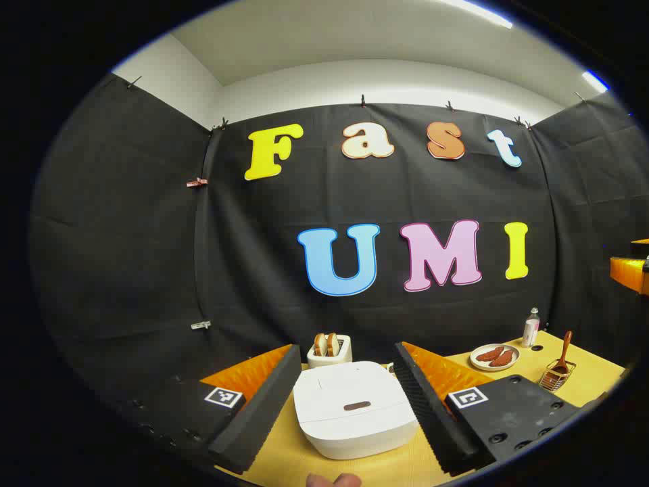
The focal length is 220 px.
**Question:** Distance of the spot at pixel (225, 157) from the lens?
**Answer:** Approximately 93.2cm.

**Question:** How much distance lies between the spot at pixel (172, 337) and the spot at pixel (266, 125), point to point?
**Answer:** Approximately 117.5cm.

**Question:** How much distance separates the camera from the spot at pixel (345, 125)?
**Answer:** Approximately 88.0cm.

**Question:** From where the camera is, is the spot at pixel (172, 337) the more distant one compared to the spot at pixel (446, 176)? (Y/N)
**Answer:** N.

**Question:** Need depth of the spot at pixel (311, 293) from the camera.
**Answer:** Approximately 84.6cm.

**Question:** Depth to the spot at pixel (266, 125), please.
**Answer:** Approximately 92.5cm.

